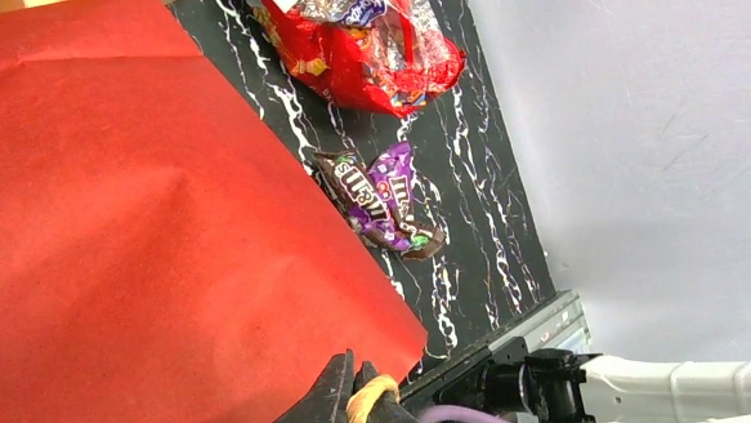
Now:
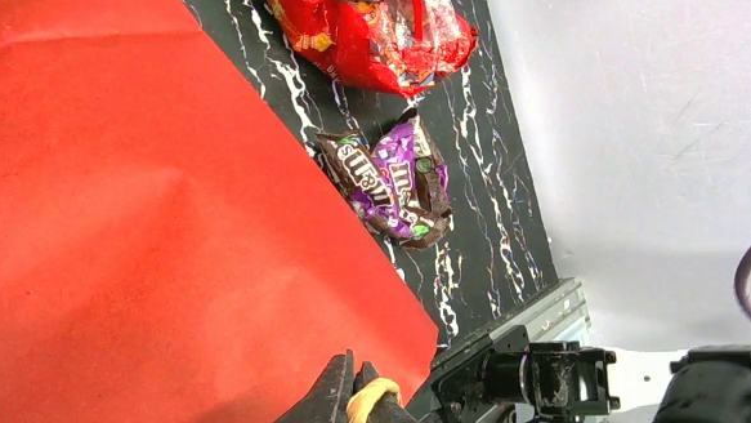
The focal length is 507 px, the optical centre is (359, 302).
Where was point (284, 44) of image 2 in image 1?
[281, 70]
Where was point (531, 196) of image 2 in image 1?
[525, 211]
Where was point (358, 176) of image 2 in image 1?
[355, 192]
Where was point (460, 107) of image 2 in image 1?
[452, 126]
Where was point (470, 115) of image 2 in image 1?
[463, 134]
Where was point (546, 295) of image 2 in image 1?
[544, 308]
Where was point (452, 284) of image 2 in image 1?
[450, 296]
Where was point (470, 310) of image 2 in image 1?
[469, 321]
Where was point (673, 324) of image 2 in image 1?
[671, 333]
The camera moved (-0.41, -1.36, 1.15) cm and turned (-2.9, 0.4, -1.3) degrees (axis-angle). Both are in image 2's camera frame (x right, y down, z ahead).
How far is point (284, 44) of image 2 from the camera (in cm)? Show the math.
Same point in image 1: (281, 70)
Lens distortion: small
Without the rotation = (281, 70) rotated by (2.9, -0.4, 1.3) degrees = (281, 36)
Parallax in y = 36 - 44 = -8 px, too small to triangulate
Estimated depth: about 46.5 cm
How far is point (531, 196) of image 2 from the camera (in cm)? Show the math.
Same point in image 1: (525, 211)
Lens distortion: small
Without the rotation = (525, 211) rotated by (2.9, -0.4, 1.3) degrees = (525, 188)
Parallax in y = 188 - 196 = -8 px, too small to triangulate
Estimated depth: about 74.3 cm
